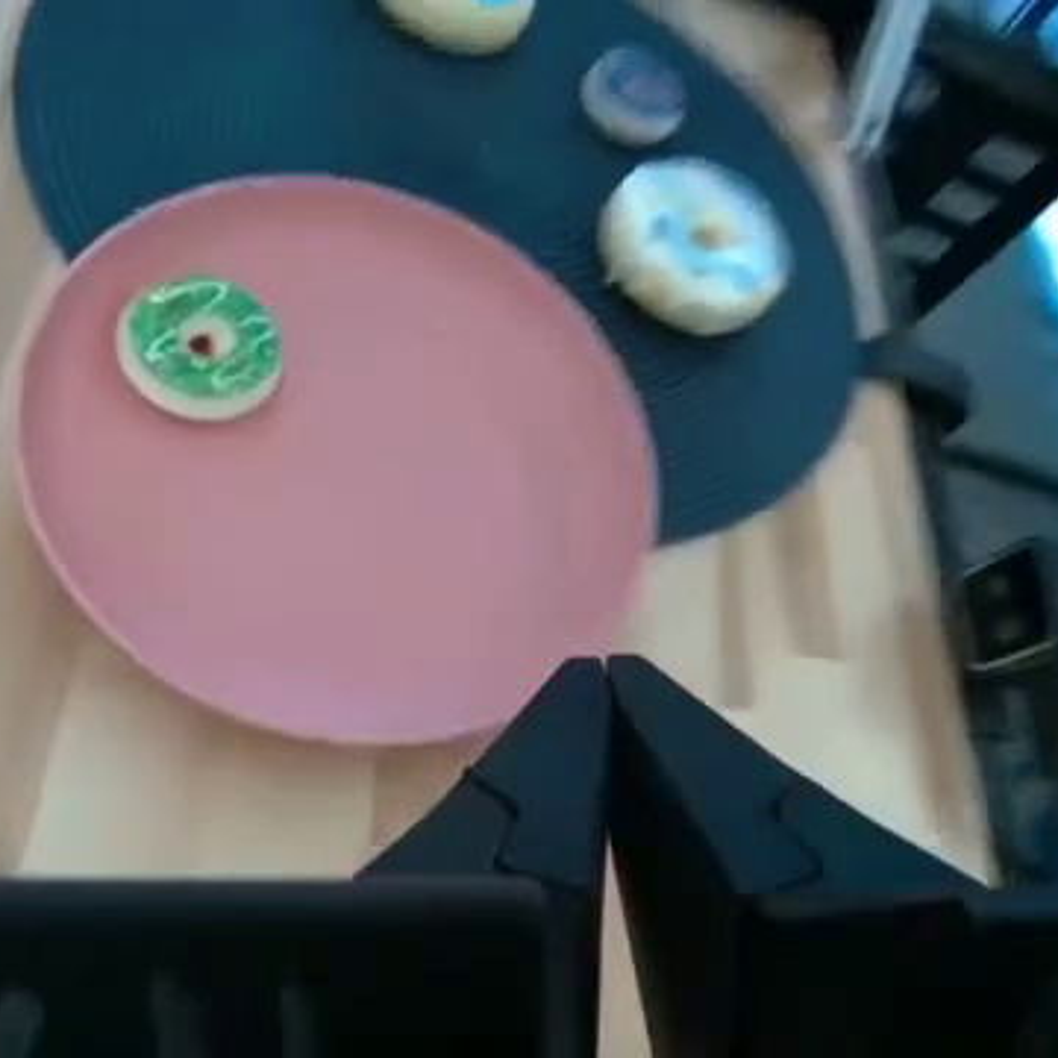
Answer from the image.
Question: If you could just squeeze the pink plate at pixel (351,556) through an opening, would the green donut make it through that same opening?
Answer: yes

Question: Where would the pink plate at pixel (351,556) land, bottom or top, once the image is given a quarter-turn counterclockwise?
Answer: bottom

